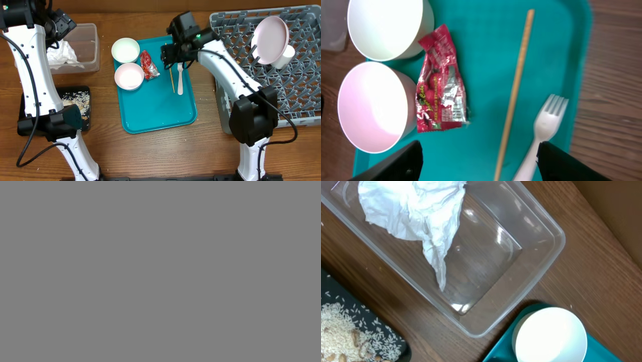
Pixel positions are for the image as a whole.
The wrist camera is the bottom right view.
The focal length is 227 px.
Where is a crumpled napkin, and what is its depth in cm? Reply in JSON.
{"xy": [414, 205], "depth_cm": 33.8}
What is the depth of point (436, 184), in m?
0.34
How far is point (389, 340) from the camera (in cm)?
36.6
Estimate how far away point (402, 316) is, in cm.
37.0
